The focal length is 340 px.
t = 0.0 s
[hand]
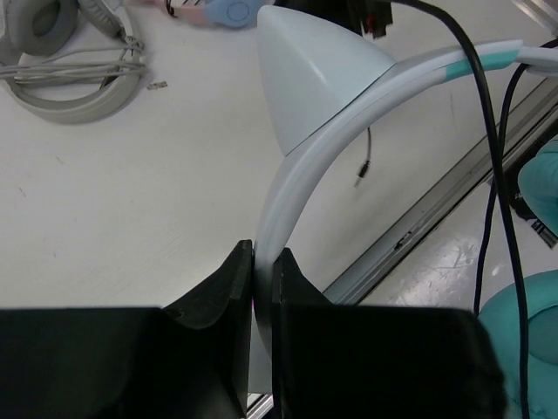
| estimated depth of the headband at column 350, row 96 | 10.7 cm |
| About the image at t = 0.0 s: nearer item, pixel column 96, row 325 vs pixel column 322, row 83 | Pixel column 96, row 325 |
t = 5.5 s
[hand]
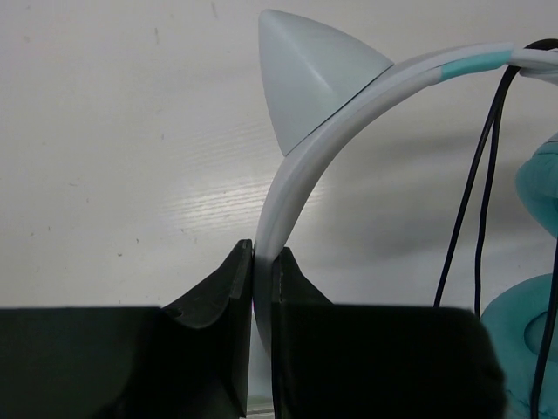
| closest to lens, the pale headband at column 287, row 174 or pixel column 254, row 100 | The pale headband at column 287, row 174 |
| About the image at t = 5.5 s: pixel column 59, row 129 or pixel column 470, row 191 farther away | Pixel column 59, row 129 |
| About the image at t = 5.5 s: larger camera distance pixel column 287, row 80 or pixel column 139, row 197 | Pixel column 139, row 197 |
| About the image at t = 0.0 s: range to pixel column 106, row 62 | 47.3 cm |
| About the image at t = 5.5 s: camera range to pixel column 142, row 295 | 35.6 cm |
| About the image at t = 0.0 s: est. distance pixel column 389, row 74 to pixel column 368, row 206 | 38.7 cm |
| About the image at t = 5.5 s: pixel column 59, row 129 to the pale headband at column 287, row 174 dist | 35.6 cm |
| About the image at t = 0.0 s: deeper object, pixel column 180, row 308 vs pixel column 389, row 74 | Pixel column 389, row 74 |
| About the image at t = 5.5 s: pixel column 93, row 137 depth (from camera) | 35.9 cm |
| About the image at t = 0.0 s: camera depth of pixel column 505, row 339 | 16.0 cm |
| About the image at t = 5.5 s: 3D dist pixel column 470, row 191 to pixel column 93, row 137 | 37.5 cm |
